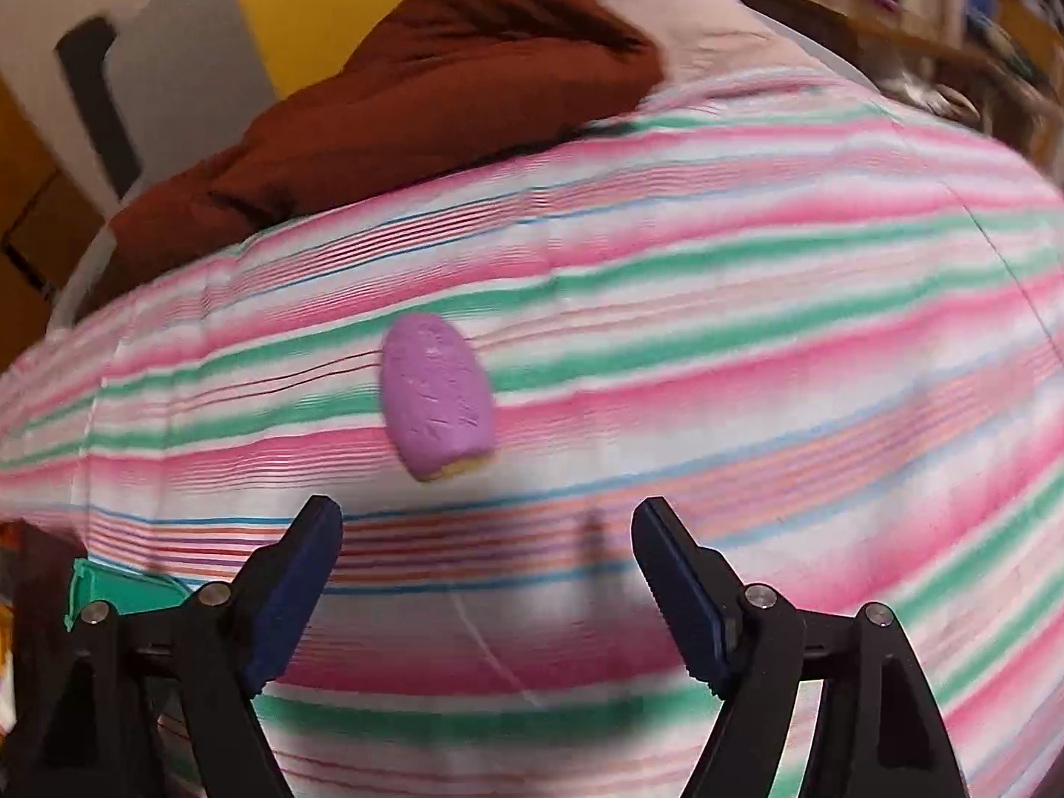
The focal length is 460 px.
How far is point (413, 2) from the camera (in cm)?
35.5
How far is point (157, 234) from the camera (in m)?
0.31
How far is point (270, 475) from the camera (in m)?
0.19
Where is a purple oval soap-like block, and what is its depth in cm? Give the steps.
Position in the image: (433, 382)
Edges: (382, 405), (488, 380)
Size in the image = sqrt((488 - 382)^2 + (405 - 380)^2) = 109 px
Real size ≈ 4.1 cm
Depth = focal length * real size / size in the image = 460 * 4.1 / 109 = 17.3 cm
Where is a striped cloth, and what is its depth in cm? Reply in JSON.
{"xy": [786, 305], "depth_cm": 17.2}
